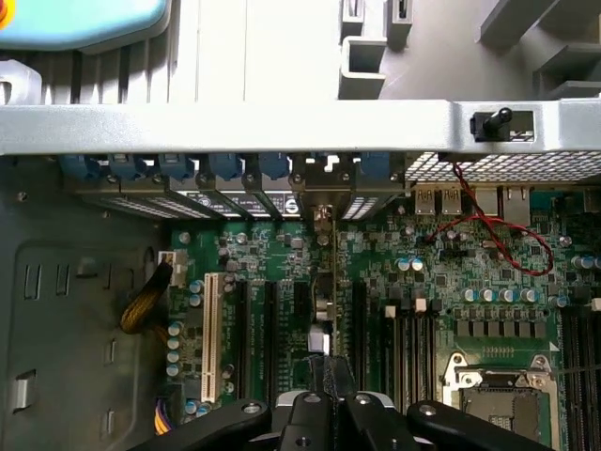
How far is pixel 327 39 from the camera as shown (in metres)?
0.295

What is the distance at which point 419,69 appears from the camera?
289 millimetres

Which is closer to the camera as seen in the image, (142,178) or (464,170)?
(142,178)

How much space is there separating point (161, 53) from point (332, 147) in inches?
9.90

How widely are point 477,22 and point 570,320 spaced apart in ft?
0.769

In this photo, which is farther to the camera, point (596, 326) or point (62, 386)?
point (596, 326)

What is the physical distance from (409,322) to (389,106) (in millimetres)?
178

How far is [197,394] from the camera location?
0.255 metres

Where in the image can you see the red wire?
[498, 235]

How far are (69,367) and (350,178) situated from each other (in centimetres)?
15.7

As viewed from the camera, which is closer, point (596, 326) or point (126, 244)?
point (126, 244)

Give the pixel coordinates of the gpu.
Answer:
(324, 311)

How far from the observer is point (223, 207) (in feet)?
0.740

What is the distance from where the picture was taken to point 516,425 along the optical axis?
248mm

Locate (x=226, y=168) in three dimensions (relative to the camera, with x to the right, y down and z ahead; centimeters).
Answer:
(-3.0, -2.5, 15.0)

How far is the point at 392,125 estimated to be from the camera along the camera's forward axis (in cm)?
11.7

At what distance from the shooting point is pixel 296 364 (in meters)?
0.259

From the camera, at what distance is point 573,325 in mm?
250

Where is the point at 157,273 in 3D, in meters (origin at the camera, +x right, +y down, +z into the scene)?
(-0.082, 0.025, 0.213)
